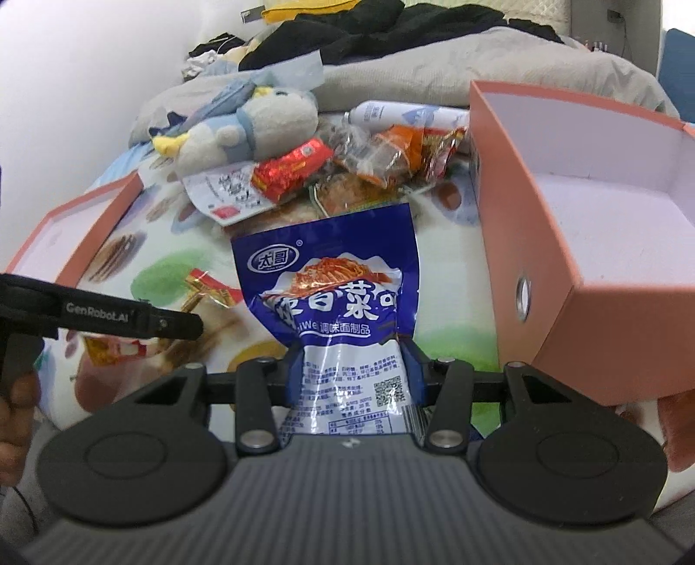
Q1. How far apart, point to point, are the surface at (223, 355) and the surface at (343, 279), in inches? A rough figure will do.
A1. About 5 in.

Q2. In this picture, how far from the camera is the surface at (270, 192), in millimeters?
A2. Maybe 346 mm.

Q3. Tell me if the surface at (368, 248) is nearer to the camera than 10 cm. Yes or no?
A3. No

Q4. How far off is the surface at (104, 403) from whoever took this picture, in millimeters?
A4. Estimated at 206 mm.

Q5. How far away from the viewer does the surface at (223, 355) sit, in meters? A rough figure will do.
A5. The depth is 0.23 m.

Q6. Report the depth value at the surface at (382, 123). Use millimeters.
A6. Around 415 mm.

